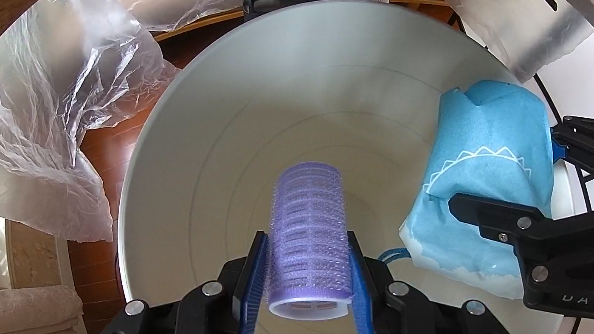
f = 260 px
The purple hair roller lies, in relation to the white bin at (170, 139), on the right side of it in the image.
For the white bin at (170, 139) versus the purple hair roller in the camera frame, the vertical direction is up.
